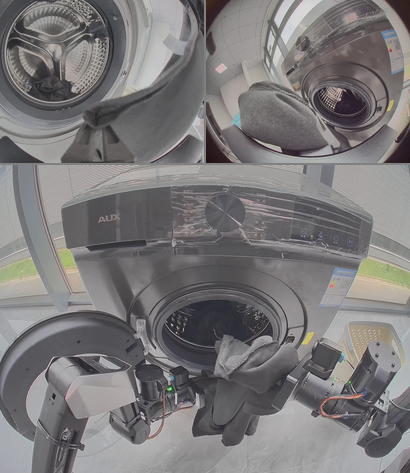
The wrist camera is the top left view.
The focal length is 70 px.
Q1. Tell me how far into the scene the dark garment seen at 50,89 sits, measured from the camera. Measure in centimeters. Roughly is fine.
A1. 20 centimeters

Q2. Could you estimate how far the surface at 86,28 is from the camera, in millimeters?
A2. 344 millimeters

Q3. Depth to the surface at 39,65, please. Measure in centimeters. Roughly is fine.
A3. 24 centimeters

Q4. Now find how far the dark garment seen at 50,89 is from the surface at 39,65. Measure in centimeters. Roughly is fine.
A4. 18 centimeters

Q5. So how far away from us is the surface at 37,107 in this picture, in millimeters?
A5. 107 millimeters

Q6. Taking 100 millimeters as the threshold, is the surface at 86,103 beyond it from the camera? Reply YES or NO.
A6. YES

